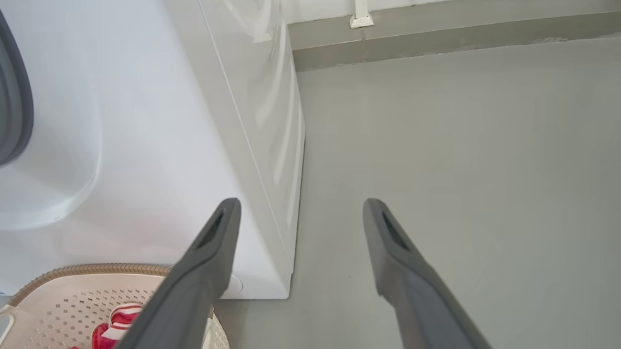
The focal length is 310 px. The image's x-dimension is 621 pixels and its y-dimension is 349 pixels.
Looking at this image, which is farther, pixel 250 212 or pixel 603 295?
pixel 603 295

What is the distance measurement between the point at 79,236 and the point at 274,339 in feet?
0.962

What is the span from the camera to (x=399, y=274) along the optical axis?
7.9 cm

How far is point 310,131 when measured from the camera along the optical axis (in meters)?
0.797

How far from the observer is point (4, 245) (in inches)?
14.91

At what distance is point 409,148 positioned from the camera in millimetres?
698

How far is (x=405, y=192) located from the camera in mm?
608

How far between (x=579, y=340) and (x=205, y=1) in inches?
22.28

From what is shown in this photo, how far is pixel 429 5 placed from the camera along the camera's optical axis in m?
1.114

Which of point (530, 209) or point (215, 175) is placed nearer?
point (215, 175)

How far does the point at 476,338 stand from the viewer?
0.062 meters

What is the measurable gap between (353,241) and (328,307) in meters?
0.124

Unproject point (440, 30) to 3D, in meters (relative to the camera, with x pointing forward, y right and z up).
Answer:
(0.957, 0.387, 0.433)

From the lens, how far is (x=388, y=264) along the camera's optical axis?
8.4 centimetres

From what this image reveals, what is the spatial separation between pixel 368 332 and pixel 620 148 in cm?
61.6

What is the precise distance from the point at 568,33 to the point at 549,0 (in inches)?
6.16

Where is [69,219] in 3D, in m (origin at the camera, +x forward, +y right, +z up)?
(0.327, -0.273, -0.050)

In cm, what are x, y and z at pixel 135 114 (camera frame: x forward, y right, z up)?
(23.0, -13.6, 4.6)

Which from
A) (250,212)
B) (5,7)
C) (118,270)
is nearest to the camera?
(5,7)

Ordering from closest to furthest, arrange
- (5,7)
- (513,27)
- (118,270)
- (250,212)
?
1. (5,7)
2. (250,212)
3. (118,270)
4. (513,27)

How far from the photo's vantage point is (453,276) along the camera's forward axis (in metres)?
0.474

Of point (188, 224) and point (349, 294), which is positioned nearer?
point (188, 224)

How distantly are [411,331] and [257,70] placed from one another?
1.153 ft
